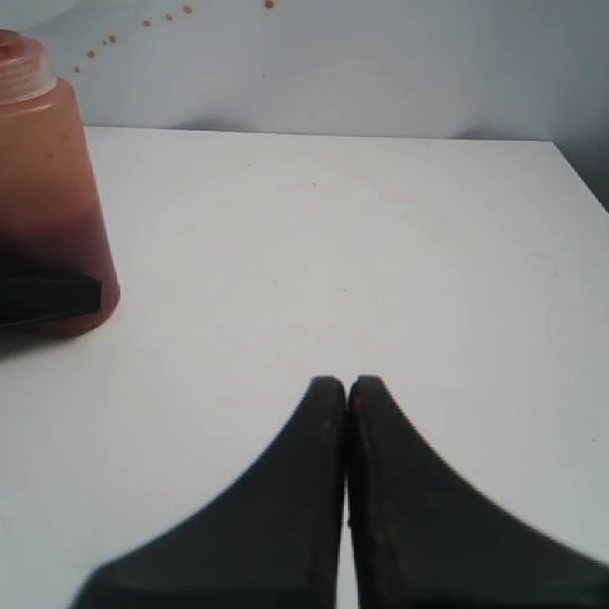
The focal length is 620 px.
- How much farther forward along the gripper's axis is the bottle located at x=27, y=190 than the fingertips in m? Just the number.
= 0.259
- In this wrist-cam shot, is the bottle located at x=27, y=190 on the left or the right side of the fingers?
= left
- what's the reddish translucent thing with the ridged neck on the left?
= a plastic bottle or jar
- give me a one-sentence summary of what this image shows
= A wrist camera view of a mostly empty white surface, with dark gripper fingers at the bottom and a reddish-orange plastic container at the left edge.
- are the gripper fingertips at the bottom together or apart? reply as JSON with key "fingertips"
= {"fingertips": "together"}
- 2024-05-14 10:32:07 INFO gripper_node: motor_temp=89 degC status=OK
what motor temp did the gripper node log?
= 89 degC
